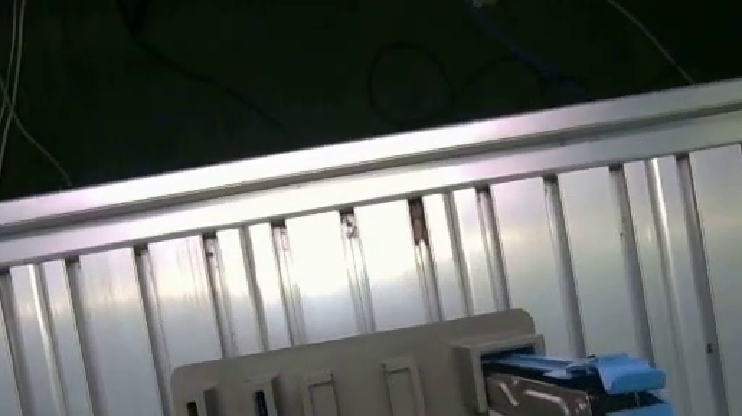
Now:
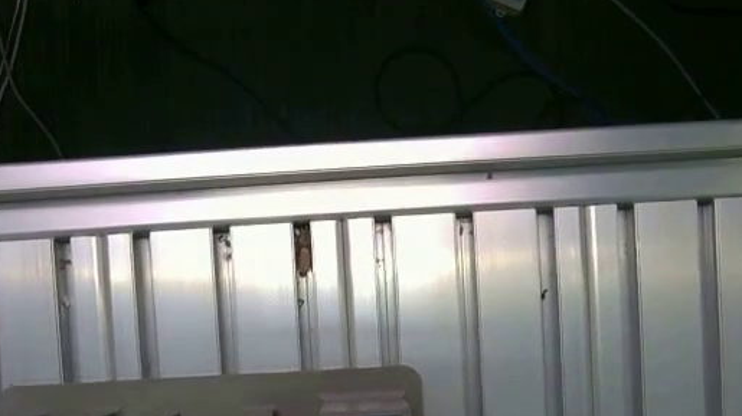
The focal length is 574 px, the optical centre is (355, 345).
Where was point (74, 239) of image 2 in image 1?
[219, 233]
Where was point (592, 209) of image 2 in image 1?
[655, 161]
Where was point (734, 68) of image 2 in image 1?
[700, 34]
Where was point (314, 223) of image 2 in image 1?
[425, 198]
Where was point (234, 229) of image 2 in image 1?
[357, 210]
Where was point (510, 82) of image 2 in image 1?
[495, 68]
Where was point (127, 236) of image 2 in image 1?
[266, 226]
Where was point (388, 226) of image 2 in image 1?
[485, 194]
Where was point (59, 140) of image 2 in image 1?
[67, 168]
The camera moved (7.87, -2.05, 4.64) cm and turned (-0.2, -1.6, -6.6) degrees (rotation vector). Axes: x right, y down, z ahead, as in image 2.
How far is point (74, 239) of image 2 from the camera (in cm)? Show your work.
Match in image 1: (219, 233)
Lens distortion: small
With the camera's turn undone = (219, 233) rotated by (0.2, 1.6, 6.6) degrees = (249, 218)
Parallax in x = 249 − 74 = 175 px
Pixels from centre = 249 − 355 = -106 px
Depth = (focal length × move right − pixels from centre × move ahead) ÷ parallax = (574 × 7.87 − (-106) × 4.64) ÷ 175 = (4517.38 − (-491.84)) ÷ 175 = 5009.22 ÷ 175 = 28.6 cm
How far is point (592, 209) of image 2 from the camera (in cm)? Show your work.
Match in image 1: (655, 161)
Lens distortion: small
With the camera's turn undone = (655, 161) rotated by (0.2, 1.6, 6.6) degrees = (696, 193)
Parallax in x = 696 − 592 = 104 px
Pixels from centre = 696 − 355 = 341 px
Depth = (focal length × move right − pixels from centre × move ahead) ÷ parallax = (574 × 7.87 − 341 × 4.64) ÷ 104 = (4517.38 − 1582.24) ÷ 104 = 2935.14 ÷ 104 = 28.2 cm
